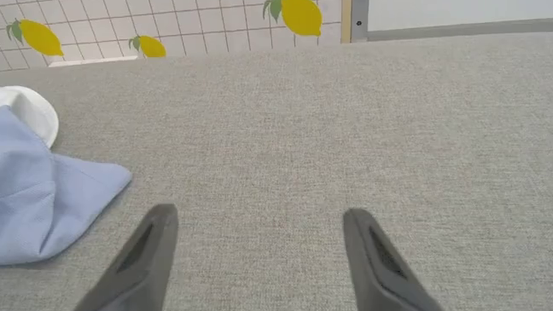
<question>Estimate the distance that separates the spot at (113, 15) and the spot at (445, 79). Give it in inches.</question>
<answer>About 30.3 inches apart.</answer>
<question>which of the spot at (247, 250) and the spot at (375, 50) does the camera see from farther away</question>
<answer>It's the spot at (375, 50).</answer>
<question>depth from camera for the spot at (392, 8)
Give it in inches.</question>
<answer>Maybe 41.4 inches.</answer>
